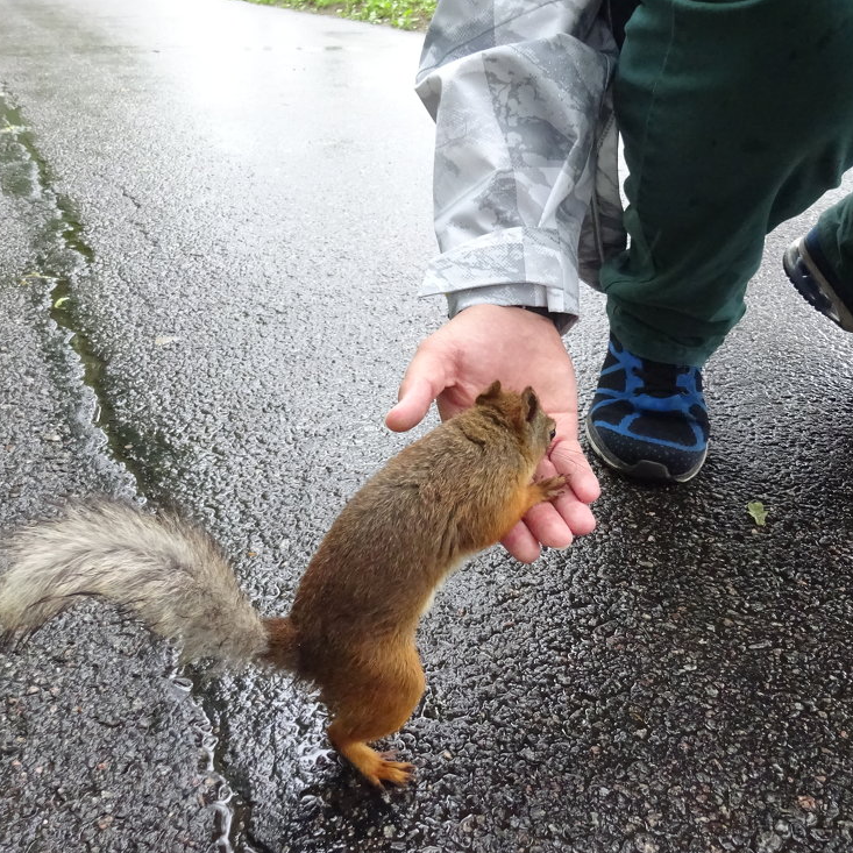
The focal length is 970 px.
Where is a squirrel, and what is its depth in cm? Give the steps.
Location: (335, 580)
Edge pixels: (2, 630), (559, 490)
Apparent size = √((559 − 2)² + (630 − 490)²) = 574 px
Real size ≈ 31.5 cm
Depth = focal length × real size / apparent size = 970 × 31.5 / 574 = 53.2 cm
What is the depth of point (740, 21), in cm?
55.0
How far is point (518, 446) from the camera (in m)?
0.624
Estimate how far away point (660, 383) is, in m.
0.817
